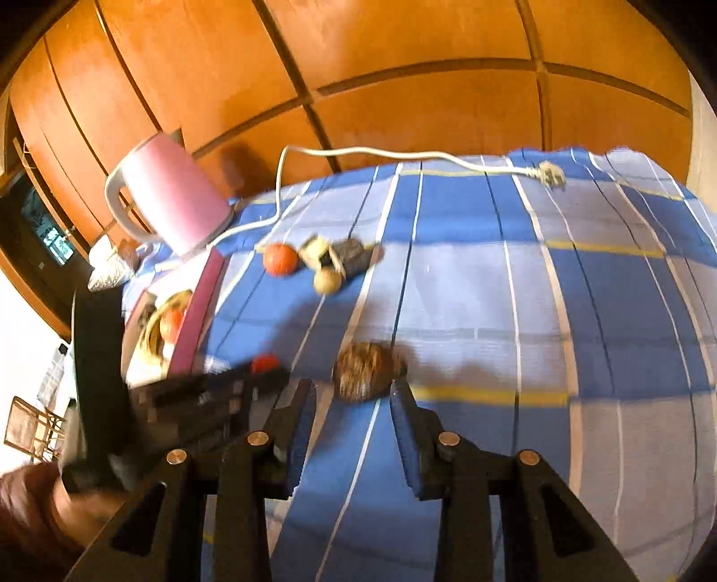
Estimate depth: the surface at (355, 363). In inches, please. 6.9 inches
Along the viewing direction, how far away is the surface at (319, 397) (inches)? 7.6 inches
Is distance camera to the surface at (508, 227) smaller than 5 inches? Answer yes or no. No
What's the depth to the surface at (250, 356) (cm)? 23.9 centimetres
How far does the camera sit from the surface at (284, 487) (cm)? 6.3 centimetres
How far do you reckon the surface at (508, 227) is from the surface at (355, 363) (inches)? 8.1 inches
